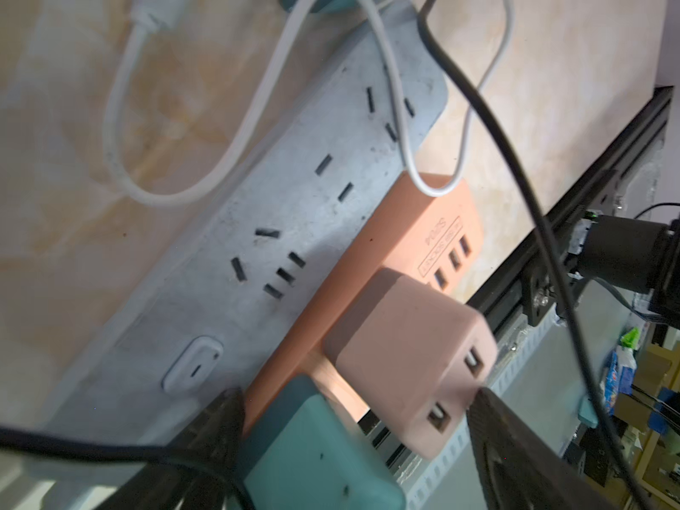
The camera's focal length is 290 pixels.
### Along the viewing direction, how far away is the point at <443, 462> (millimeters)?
252

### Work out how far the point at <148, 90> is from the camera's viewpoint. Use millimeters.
86

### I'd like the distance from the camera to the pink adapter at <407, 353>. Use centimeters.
9.1

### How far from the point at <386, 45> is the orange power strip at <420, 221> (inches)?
2.5

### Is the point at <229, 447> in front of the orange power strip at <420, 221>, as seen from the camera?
yes

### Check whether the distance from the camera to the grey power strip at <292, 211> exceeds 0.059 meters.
yes

